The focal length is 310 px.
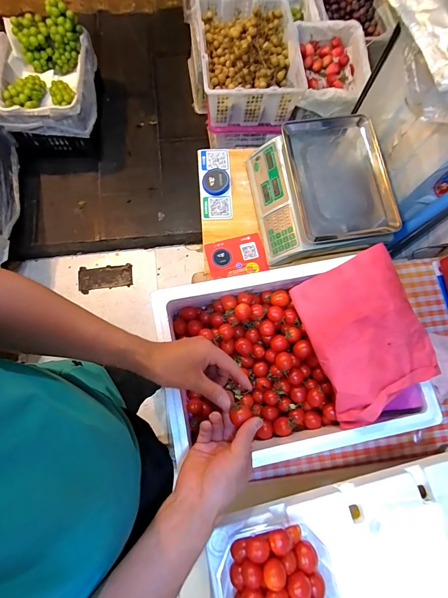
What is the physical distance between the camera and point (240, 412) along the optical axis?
1.394 ft

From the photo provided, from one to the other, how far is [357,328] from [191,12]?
166.9 cm

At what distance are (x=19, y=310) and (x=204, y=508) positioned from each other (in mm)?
301

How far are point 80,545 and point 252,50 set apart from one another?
55.03 inches

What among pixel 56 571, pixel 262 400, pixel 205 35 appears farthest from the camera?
pixel 205 35

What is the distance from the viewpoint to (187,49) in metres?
1.841

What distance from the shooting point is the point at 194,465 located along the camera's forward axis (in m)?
0.388

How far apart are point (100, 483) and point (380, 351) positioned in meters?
0.423

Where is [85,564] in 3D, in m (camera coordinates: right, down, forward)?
(-0.131, 0.251, 0.294)

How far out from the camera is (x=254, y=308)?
54.5 centimetres

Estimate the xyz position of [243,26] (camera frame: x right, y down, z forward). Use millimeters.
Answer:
(74, -1018, 1161)

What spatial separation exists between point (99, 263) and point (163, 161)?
2.175 feet

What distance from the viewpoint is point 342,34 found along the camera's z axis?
1303 mm

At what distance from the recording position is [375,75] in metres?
0.795

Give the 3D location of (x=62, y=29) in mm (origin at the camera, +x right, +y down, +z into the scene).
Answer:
(-743, -1237, 1426)

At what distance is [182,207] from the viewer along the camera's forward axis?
1.549 meters

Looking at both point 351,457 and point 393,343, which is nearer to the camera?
point 393,343

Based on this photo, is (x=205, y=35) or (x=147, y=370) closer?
(x=147, y=370)

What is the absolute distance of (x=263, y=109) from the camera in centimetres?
115.2

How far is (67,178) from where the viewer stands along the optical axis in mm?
1572

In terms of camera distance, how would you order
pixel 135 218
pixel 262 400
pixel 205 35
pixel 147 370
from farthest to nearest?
pixel 135 218, pixel 205 35, pixel 262 400, pixel 147 370

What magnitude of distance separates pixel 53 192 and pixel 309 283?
58.62 inches

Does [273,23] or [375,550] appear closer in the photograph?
[375,550]
